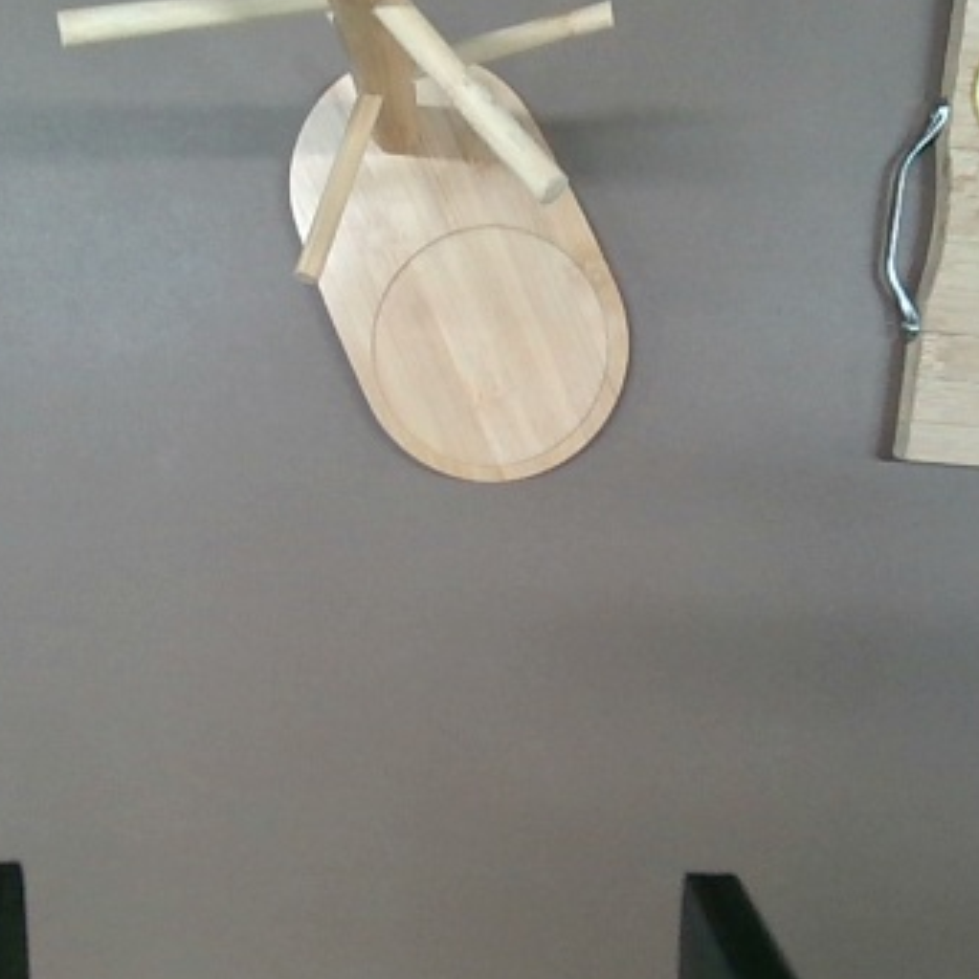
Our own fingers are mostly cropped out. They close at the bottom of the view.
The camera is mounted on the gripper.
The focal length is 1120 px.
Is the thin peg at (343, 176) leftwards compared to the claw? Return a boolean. True
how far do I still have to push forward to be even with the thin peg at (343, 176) Along the gripper's pointing direction, the thin peg at (343, 176) lies ahead of the fingertips by 26.4 centimeters.
